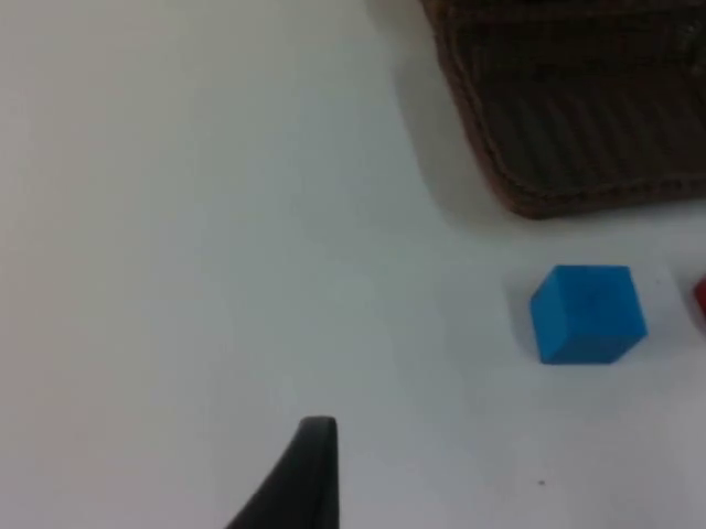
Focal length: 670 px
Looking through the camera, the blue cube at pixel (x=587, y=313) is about 41 cm away.
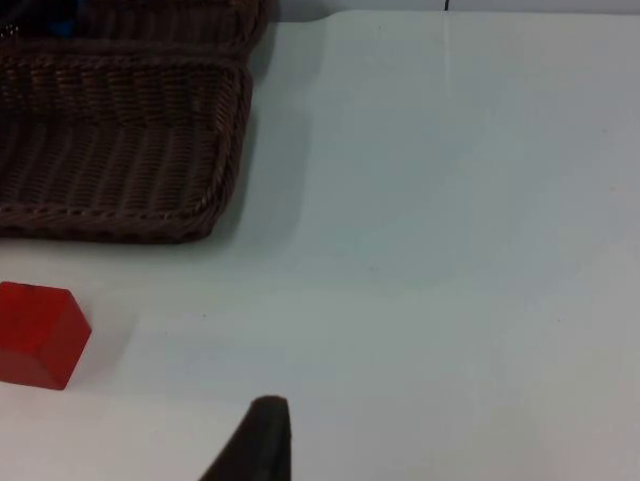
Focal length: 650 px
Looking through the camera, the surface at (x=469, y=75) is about 65 cm away.
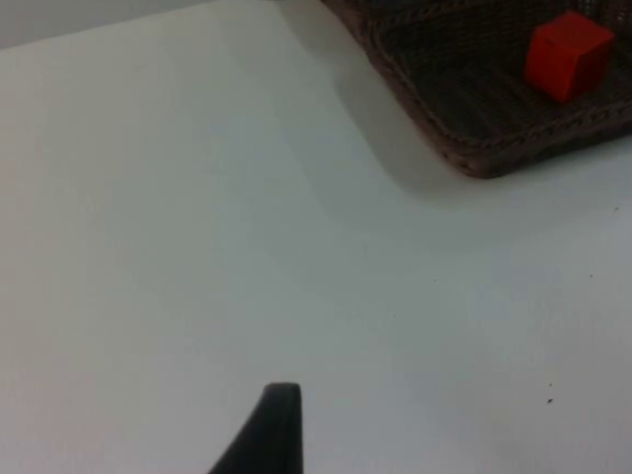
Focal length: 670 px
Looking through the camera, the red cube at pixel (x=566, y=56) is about 56 cm away.
